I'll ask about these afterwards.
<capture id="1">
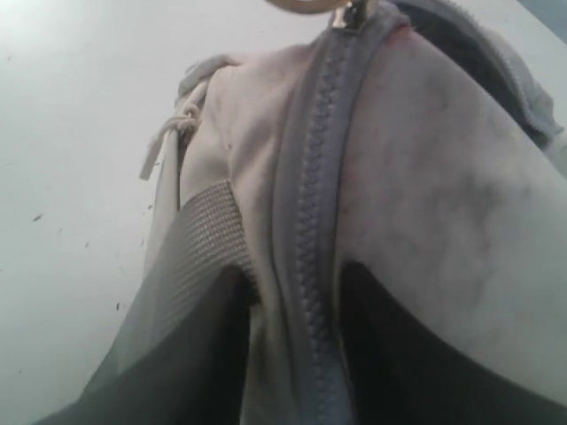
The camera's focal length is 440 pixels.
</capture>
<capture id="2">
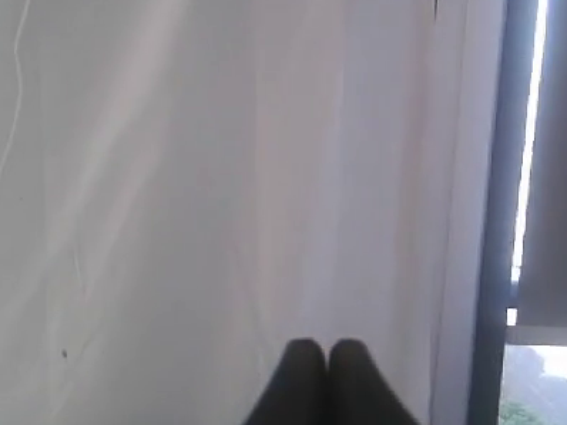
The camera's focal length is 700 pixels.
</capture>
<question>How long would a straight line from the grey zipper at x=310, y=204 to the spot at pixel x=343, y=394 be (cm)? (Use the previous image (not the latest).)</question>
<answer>4.4</answer>
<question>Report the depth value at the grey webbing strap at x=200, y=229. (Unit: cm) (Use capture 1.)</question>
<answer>11.5</answer>
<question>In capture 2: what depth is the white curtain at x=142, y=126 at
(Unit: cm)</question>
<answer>71.8</answer>
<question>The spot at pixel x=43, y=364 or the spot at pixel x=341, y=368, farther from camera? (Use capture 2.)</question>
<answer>spot at pixel x=43, y=364</answer>
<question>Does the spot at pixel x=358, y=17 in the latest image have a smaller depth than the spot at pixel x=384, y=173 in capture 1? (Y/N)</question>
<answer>N</answer>
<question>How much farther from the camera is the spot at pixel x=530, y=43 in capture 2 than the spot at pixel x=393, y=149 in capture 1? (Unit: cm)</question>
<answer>60.7</answer>
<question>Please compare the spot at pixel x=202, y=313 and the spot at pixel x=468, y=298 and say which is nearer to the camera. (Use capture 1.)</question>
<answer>spot at pixel x=202, y=313</answer>
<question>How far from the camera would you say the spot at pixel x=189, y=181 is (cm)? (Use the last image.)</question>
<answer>73.4</answer>
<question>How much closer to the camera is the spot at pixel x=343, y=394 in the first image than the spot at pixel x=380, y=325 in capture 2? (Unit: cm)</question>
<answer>68.0</answer>
